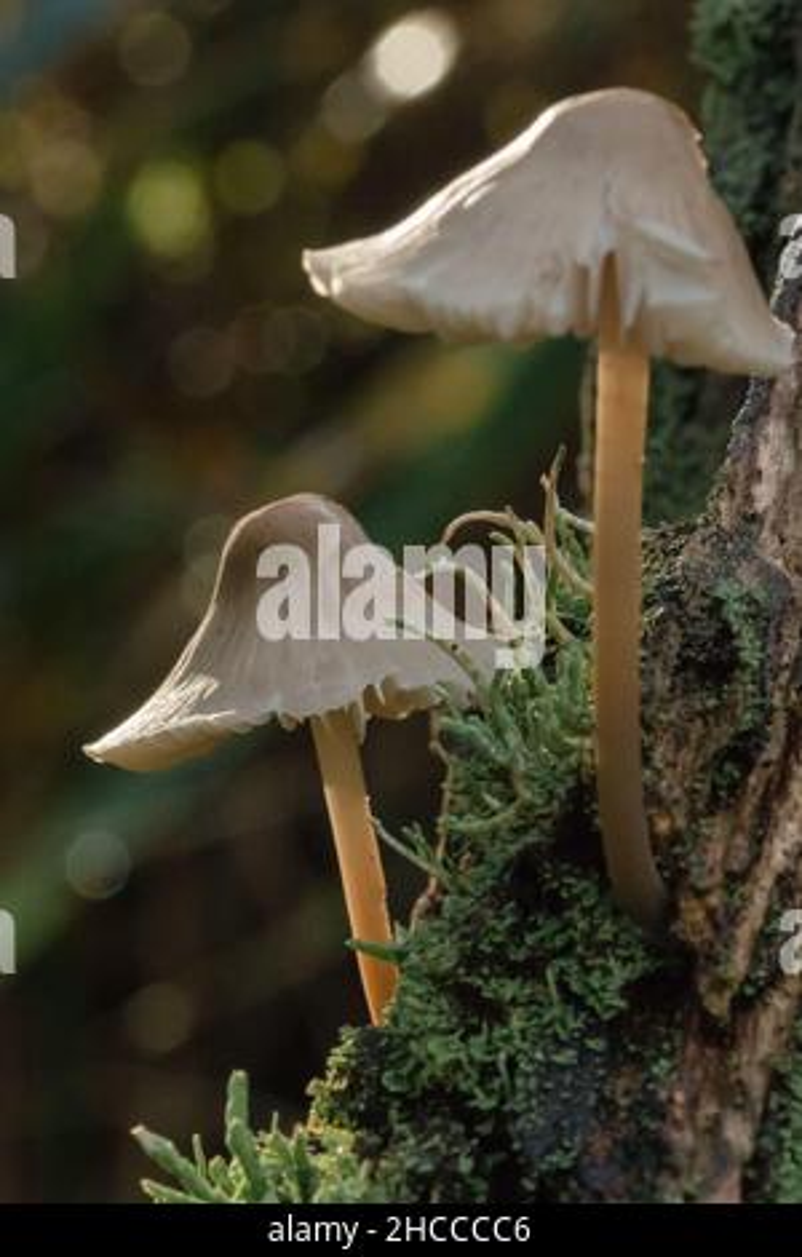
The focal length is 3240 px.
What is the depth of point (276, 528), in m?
0.362
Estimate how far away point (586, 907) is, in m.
0.339
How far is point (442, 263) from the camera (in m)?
0.301
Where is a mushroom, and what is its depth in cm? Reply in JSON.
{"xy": [602, 282], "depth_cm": 30.2}
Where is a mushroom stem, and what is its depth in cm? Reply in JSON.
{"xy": [621, 616], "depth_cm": 32.1}
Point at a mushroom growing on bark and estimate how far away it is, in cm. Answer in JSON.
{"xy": [300, 683], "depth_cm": 35.6}
